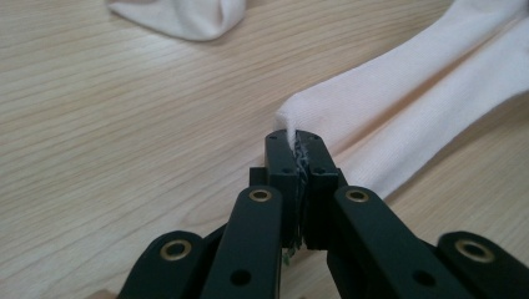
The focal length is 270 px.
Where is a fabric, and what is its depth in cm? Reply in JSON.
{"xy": [389, 110], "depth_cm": 12.6}
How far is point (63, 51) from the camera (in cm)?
14.0
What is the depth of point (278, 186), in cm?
8.0
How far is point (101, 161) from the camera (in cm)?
11.5
